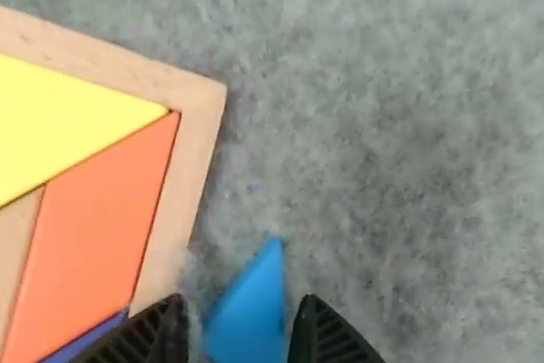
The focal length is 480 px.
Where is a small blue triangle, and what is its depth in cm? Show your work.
Position in the image: (248, 319)
Endpoints: (205, 331), (285, 327)
Apparent size = √((285 − 205)² + (331 − 327)²) = 80 px
True size ≈ 2.1 cm
Distance = focal length × true size / apparent size = 480 × 2.1 / 80 = 12.6 cm
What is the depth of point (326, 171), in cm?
13.8
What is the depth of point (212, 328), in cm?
12.3
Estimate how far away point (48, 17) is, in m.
0.117
